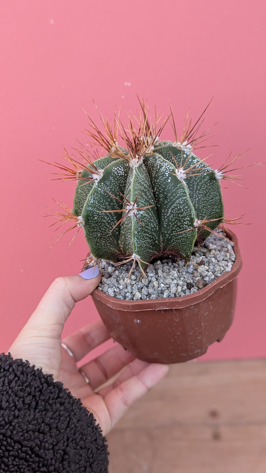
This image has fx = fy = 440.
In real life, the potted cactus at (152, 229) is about seventeen centimetres long.
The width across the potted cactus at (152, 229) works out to twelve centimetres.
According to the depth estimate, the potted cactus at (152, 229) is twenty-nine centimetres from the camera.
